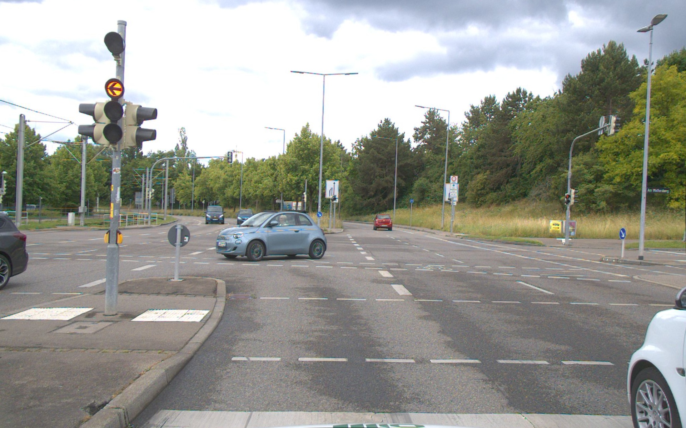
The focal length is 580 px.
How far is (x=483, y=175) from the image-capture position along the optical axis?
238 ft

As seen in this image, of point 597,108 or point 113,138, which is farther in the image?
point 597,108

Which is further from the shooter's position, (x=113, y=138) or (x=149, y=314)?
(x=149, y=314)

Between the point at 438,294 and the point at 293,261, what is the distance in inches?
308

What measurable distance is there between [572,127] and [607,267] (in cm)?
3986

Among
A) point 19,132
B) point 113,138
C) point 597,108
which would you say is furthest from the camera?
point 19,132

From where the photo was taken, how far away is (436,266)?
1675cm

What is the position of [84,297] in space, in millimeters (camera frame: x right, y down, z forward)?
(-4427, 1397, 9651)

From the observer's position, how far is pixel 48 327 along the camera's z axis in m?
7.20

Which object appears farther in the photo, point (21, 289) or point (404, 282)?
point (404, 282)

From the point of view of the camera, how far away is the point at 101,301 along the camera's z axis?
30.2 feet

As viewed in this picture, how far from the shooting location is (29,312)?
8051mm

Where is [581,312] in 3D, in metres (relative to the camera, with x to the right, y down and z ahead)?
(3.71, 1.56, 9.20)

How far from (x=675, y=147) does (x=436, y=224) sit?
894 inches

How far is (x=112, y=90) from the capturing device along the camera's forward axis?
759 centimetres

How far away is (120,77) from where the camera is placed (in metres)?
7.84

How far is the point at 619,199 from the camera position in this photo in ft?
162

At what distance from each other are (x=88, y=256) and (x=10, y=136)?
59.5 metres

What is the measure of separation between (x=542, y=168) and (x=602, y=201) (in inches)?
506

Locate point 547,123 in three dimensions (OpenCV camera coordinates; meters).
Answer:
(20.67, -8.63, 59.85)

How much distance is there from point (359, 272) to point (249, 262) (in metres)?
4.02

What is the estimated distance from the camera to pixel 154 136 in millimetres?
8032

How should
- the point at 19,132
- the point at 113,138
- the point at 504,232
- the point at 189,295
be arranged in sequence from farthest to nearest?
the point at 19,132, the point at 504,232, the point at 189,295, the point at 113,138
